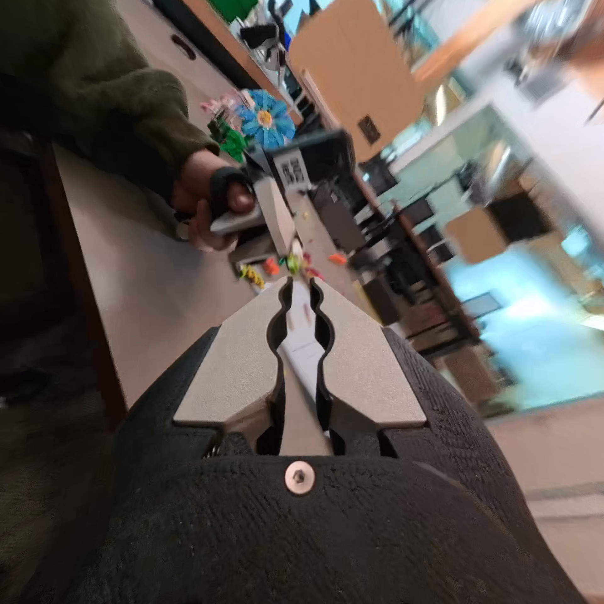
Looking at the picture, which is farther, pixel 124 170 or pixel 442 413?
pixel 124 170

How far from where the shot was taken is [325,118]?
671mm

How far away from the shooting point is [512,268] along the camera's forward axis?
3.274 metres

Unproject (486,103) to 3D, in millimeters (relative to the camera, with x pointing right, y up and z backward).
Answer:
(2377, 2559, -3259)

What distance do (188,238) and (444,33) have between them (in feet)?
16.618

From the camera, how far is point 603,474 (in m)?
2.914

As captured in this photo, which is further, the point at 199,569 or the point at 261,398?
the point at 261,398

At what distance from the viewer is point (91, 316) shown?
0.174m

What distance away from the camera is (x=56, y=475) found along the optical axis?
0.568 metres

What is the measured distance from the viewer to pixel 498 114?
3.213m

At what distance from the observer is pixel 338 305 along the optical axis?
0.108 m

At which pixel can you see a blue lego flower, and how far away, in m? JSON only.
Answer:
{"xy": [266, 119], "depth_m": 0.468}

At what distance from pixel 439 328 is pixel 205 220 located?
3.731 meters

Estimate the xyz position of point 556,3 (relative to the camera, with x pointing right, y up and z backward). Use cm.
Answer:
(214.4, 251.2, -213.3)

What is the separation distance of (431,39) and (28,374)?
5400mm

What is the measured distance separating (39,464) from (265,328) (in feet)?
2.647

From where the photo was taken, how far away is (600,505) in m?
2.882
